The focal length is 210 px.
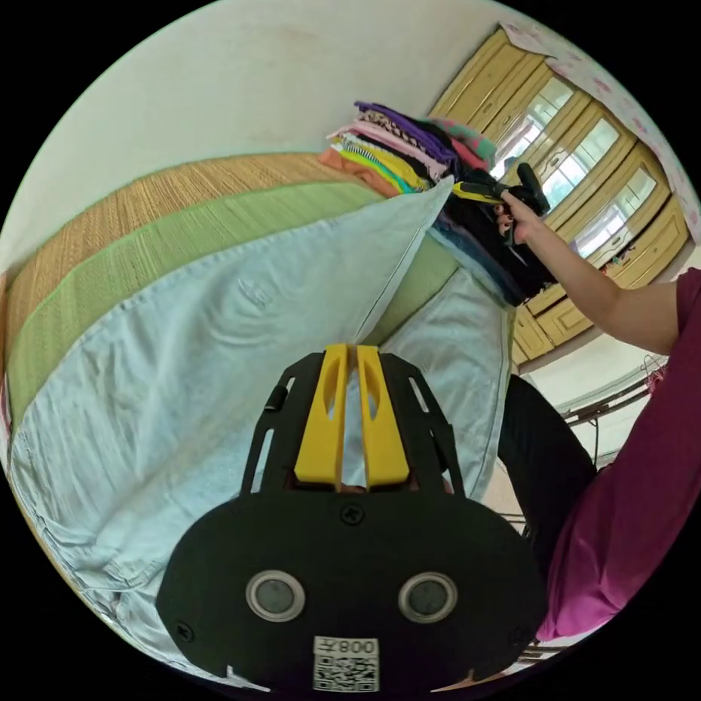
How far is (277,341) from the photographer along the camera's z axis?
332 millimetres

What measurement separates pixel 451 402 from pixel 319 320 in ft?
1.038

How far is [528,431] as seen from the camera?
1.509 ft

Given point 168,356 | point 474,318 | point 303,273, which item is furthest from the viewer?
point 474,318

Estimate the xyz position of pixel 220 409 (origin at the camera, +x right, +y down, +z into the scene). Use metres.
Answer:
(-0.181, 0.082, 0.256)

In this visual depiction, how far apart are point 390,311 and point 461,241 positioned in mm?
564

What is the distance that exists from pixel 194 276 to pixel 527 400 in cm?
90.6

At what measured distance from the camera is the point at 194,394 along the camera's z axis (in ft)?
0.815

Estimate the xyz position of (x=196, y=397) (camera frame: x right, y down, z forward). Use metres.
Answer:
(-0.217, 0.065, 0.248)

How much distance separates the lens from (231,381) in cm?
27.9

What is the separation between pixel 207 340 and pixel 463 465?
20.34 inches

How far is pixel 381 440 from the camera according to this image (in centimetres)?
7.1

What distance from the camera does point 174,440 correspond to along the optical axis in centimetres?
21.0

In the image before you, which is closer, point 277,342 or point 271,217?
point 277,342

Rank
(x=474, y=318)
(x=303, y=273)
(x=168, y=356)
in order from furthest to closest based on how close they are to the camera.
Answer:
(x=474, y=318) > (x=303, y=273) > (x=168, y=356)

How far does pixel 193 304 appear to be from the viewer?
293 millimetres

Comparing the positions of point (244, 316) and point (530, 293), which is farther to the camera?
point (530, 293)

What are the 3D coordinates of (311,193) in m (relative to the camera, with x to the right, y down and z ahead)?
(-0.136, -0.548, 0.615)

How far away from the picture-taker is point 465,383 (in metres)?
0.451

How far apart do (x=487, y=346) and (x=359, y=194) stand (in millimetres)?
760

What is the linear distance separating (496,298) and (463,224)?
1.110 ft

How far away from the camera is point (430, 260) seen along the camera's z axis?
66.6 centimetres
